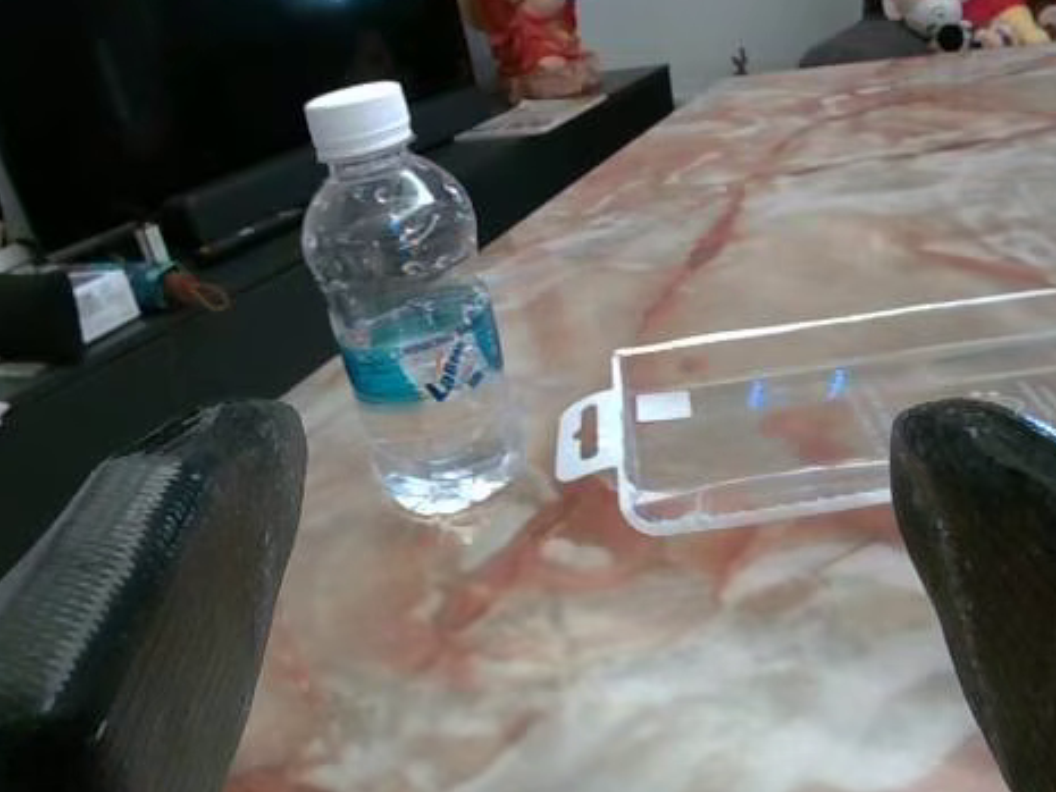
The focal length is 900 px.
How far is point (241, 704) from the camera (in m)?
0.084
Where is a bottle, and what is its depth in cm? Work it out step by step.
Position in the image: (394, 218)
Edge pixels: (359, 88), (445, 510)
Size in pixels = √((445 − 359)² + (510 − 88)²) = 431 px
True size ≈ 13.1 cm
Distance from the camera = focal length × true size / size in pixels = 900 × 13.1 / 431 = 27.4 cm
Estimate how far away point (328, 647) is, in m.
0.245
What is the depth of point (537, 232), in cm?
54.0
